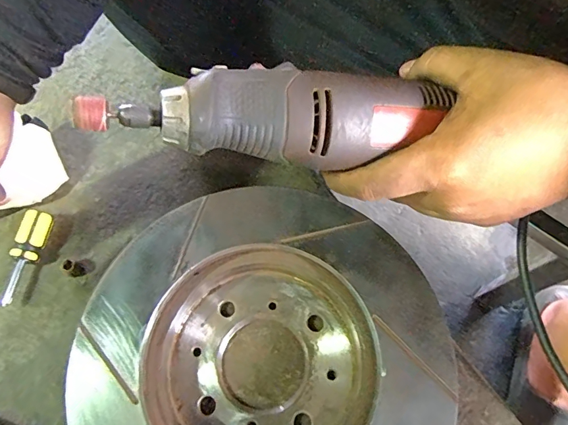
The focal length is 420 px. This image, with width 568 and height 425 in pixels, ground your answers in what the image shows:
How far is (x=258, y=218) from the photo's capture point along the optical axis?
322mm

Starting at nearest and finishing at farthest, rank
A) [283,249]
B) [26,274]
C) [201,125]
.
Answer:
[201,125] → [283,249] → [26,274]

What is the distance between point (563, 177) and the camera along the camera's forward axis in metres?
0.195

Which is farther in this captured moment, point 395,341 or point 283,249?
point 283,249

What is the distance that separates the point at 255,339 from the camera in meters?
0.330

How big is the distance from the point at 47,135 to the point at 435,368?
37.1 centimetres

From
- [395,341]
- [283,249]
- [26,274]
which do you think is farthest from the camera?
[26,274]

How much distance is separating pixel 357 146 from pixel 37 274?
0.300m

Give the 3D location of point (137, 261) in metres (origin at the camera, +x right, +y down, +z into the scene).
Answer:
(-0.109, 0.037, 0.311)

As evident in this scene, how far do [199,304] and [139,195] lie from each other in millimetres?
121

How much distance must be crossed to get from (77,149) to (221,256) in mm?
200

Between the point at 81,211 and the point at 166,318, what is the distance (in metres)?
0.146

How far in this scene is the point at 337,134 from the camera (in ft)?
0.652

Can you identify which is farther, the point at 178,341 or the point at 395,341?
the point at 178,341

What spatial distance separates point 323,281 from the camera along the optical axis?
313 mm

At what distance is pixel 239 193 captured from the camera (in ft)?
1.083

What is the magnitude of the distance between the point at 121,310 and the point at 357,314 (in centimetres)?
16.9

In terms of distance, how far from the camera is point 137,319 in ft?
0.970

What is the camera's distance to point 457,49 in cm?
21.0

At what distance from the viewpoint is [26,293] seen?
1.150ft

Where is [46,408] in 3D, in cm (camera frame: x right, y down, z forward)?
(-18.5, 15.2, 32.3)

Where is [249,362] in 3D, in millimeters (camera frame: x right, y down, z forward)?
(-27, 116, 323)

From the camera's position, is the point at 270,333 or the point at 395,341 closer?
the point at 395,341
